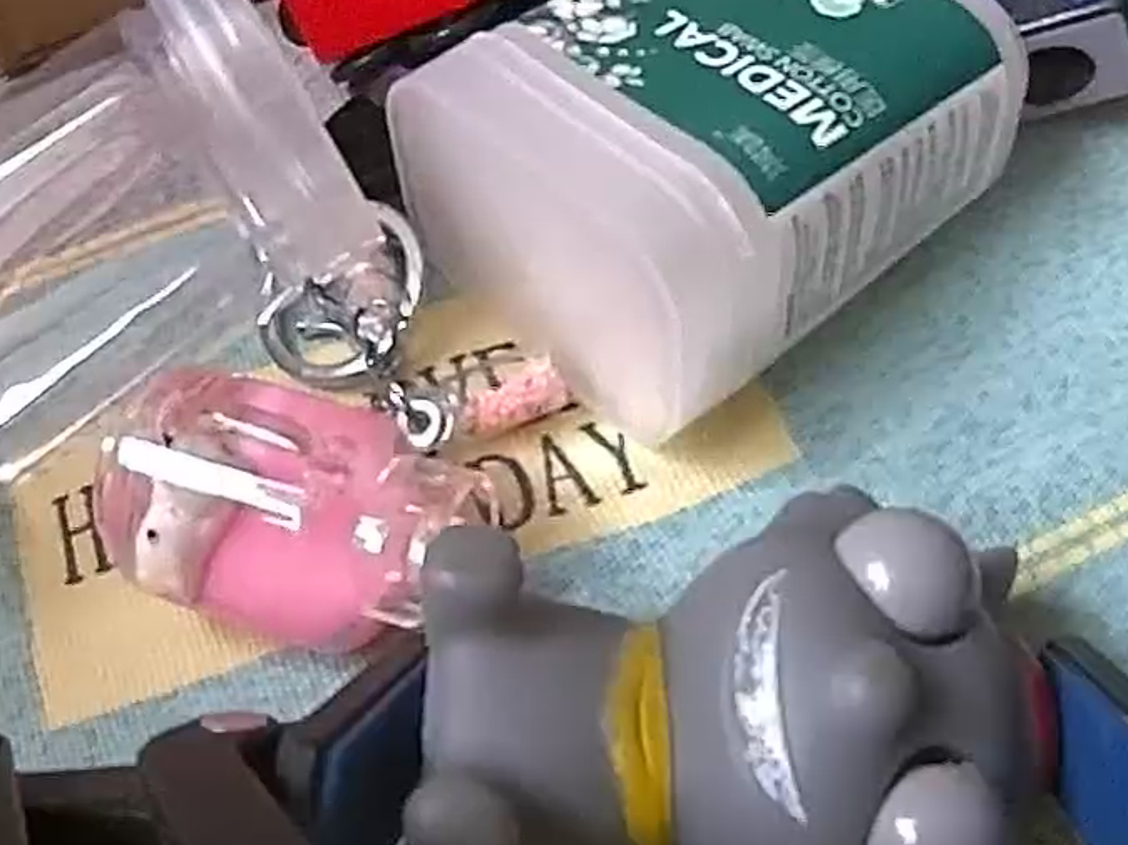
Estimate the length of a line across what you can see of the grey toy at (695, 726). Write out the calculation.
True size ≈ 6.6 cm
Endpoints: (425, 706), (1051, 753)
Apparent size = √((1051 − 425)² + (753 − 706)²) = 628 px
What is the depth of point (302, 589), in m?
0.15
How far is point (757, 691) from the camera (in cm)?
11.7
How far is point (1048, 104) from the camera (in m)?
0.22
